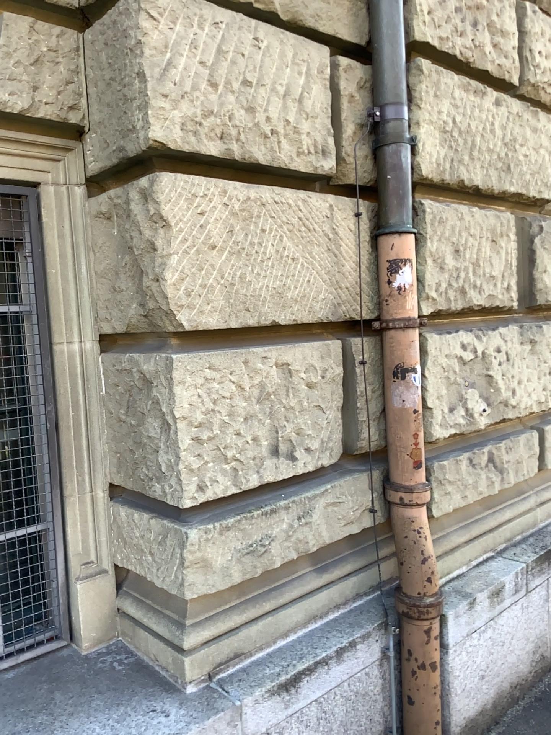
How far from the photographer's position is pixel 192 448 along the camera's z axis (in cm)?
176

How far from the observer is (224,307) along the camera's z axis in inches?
72.0

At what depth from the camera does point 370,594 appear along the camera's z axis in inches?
89.4

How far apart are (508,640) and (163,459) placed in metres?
1.72

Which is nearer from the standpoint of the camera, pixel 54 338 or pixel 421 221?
pixel 54 338

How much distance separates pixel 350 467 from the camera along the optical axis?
222 cm

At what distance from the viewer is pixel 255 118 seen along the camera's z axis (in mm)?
1896

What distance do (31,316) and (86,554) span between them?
0.82m

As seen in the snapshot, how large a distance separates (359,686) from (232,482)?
2.91 ft

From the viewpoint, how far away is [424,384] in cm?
230

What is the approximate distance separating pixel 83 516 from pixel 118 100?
133 cm

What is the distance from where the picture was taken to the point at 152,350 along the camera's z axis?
1.83 meters

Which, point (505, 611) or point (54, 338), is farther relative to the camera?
point (505, 611)

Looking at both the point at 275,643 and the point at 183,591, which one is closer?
the point at 183,591

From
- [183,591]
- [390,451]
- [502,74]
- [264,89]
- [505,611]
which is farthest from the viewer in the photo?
[502,74]

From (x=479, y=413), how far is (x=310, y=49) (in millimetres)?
1569

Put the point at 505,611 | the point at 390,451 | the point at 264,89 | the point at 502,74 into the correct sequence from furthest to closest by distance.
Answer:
the point at 502,74 > the point at 505,611 > the point at 390,451 > the point at 264,89

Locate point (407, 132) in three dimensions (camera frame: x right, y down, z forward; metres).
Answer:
(0.49, -0.84, 2.25)

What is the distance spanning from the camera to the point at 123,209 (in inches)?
74.2

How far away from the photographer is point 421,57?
2.28 metres

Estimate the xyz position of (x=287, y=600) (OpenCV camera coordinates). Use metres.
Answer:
(0.04, 0.82, 2.06)

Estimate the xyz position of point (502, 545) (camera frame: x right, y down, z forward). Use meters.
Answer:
(0.99, 0.81, 2.63)

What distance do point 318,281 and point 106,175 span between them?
0.77 m
